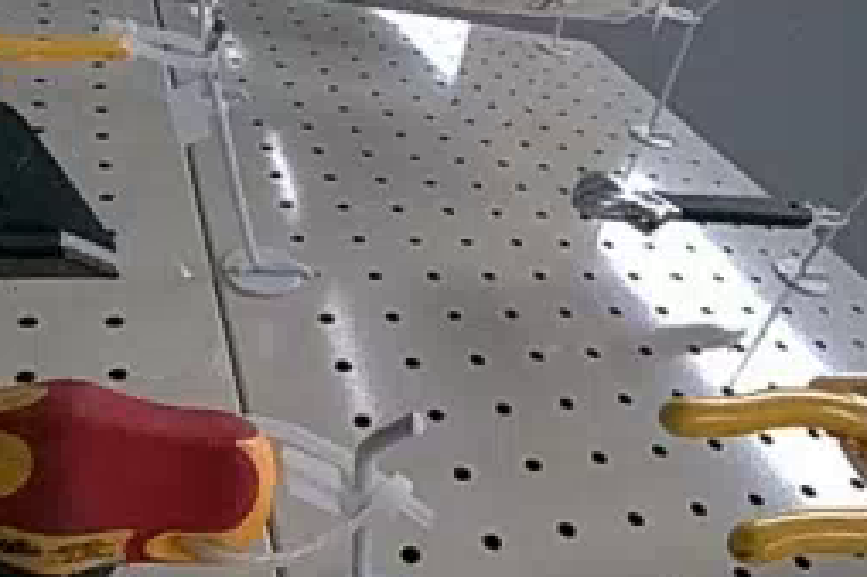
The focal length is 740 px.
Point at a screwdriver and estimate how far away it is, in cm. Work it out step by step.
Pixel: (59, 476)
Endpoints: (39, 384), (39, 571)
Size in pixels = 571 - 384 = 187 px
True size ~ 3.0 cm
Depth = focal length * true size / size in pixels = 740 * 3.0 / 187 = 11.9 cm
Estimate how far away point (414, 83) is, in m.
0.52
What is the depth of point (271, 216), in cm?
35.4
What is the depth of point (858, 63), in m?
1.11
